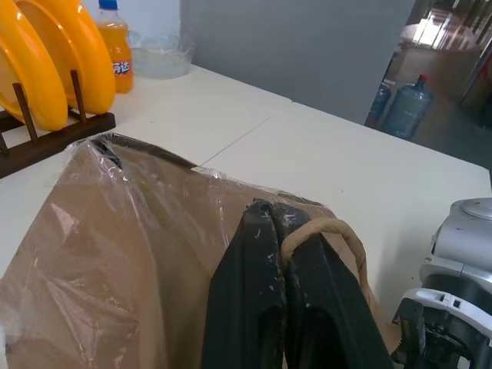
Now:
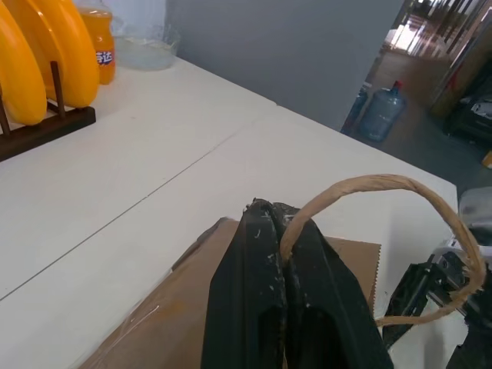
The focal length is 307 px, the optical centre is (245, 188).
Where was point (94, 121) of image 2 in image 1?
[114, 125]
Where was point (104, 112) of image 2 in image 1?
[123, 118]
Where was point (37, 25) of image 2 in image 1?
[58, 39]
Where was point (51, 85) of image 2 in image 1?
[73, 94]
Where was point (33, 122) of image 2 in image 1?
[57, 128]
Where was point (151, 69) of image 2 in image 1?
[168, 77]
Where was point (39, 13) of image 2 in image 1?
[59, 26]
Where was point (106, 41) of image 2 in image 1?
[123, 51]
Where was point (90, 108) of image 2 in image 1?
[109, 113]
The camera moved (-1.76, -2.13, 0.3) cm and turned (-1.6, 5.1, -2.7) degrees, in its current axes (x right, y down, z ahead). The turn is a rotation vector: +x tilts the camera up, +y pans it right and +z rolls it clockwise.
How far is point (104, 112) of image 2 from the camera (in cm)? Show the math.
Match in image 1: (123, 118)
Lens distortion: small
Corrected for the turn = (123, 118) rotated by (1.6, -5.1, 2.7) degrees = (93, 99)
Disparity in y = 99 - 112 = -13 px
Pixels from centre = 99 - 188 = -89 px
Depth = (focal length × move down - pixels from centre × move ahead) / disparity = (307 × (-2.13) - (-89) × 0.3) / (-13) = (-653.91 - (-26.7)) / (-13) = -627.21 / (-13) = 48.2 cm
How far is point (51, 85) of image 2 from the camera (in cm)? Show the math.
Match in image 1: (73, 94)
Lens distortion: small
Corrected for the turn = (73, 94) rotated by (1.6, -5.1, 2.7) degrees = (38, 70)
Disparity in y = 70 - 85 = -15 px
Pixels from centre = 70 - 188 = -118 px
Depth = (focal length × move down - pixels from centre × move ahead) / disparity = (307 × (-2.13) - (-118) × 0.3) / (-15) = (-653.91 - (-35.4)) / (-15) = -618.51 / (-15) = 41.2 cm
